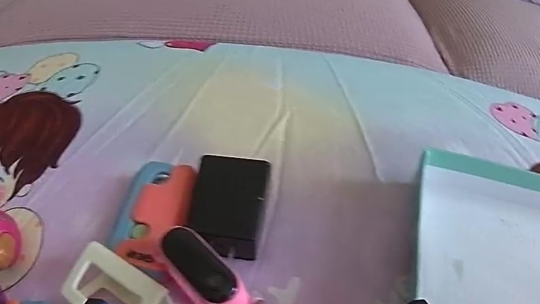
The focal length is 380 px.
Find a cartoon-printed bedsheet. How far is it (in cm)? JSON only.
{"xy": [44, 133], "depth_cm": 26.5}
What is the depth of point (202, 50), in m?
0.346
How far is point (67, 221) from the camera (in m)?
0.218
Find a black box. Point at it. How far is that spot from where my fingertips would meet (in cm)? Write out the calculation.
Where the fingertips would meet: at (253, 299), depth: about 13.1 cm
Black box: at (230, 189), depth: about 20.4 cm
Ahead = object depth - fingertip depth = 20.4 - 13.1 = 7.3 cm
Right of the fingertips: about -1.3 cm
Down from the fingertips: about -4.1 cm
Straight-line distance = sqrt(ahead^2 + right^2 + down^2) = sqrt(7.3^2 + (-1.3)^2 + (-4.1)^2) = 8.5 cm
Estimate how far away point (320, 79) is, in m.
0.311
